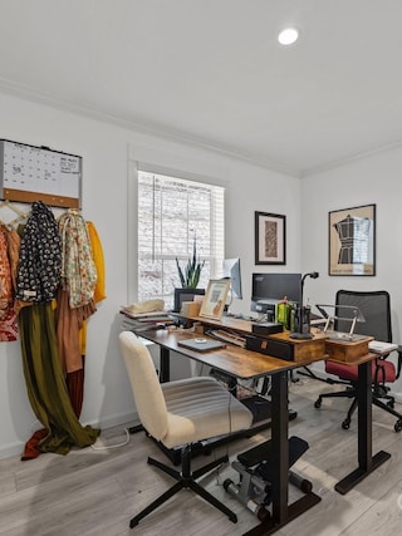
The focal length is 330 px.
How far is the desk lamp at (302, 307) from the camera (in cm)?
187.0
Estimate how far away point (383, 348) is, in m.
2.051
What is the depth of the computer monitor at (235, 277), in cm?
284.4
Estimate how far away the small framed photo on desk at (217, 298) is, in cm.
233.6
